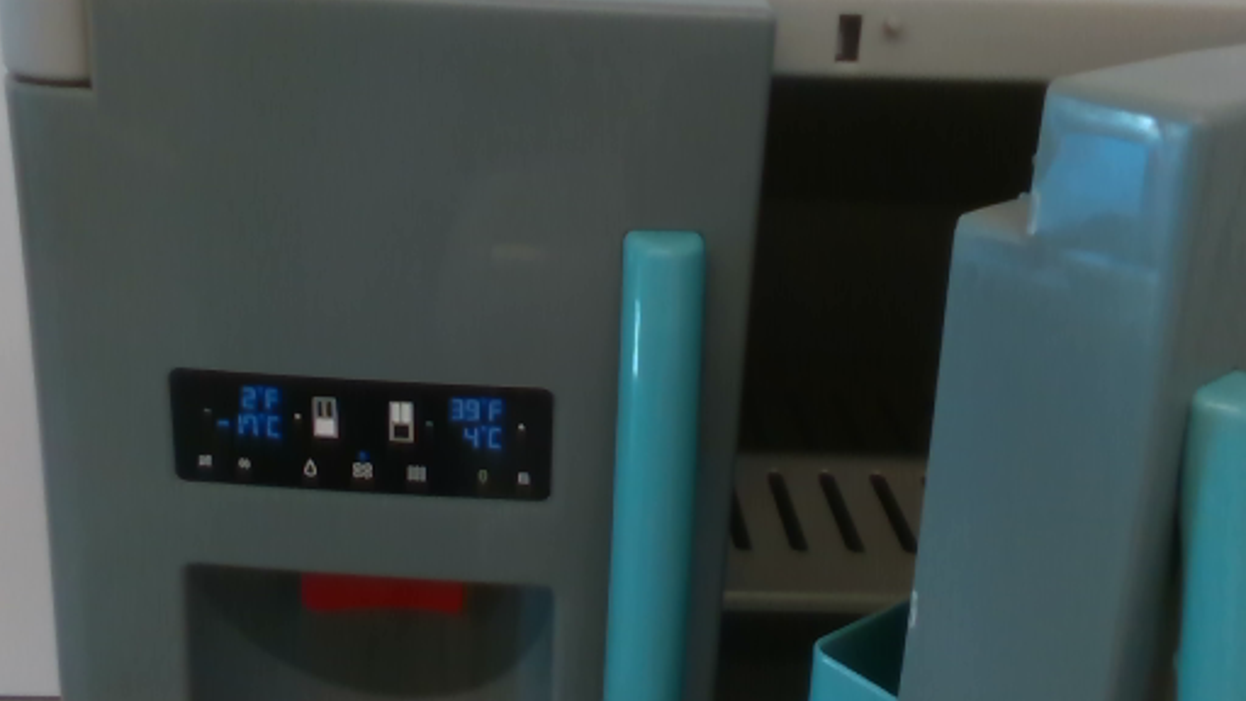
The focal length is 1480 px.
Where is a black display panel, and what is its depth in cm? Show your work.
Pixel: (361, 434)
Endpoints: (173, 425), (550, 446)
Apparent size = √((550 - 173)² + (446 - 425)²) = 378 px
Physical size ≈ 8.4 cm
Depth = focal length · physical size / apparent size = 1480 · 8.4 / 378 = 32.9 cm
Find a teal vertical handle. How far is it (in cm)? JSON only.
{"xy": [1227, 614], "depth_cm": 26.7}
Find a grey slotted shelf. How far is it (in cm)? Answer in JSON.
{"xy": [823, 529], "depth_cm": 45.9}
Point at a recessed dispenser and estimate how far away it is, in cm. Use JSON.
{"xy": [368, 687], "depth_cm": 39.6}
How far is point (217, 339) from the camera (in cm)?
32.5
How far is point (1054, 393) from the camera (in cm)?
26.6
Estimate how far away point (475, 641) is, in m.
0.391
